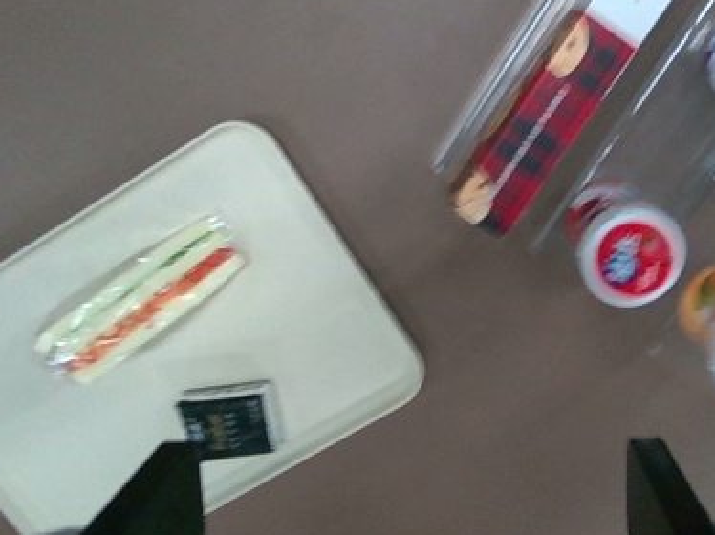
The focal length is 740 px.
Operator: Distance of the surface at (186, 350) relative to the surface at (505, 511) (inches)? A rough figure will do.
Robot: 12 in
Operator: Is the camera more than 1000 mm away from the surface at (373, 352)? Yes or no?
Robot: no
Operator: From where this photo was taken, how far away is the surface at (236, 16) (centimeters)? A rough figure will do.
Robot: 55 cm
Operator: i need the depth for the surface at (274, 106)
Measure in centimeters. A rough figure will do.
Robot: 56 cm
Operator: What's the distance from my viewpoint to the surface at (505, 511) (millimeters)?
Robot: 646 mm
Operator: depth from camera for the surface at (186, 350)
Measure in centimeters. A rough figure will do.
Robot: 64 cm
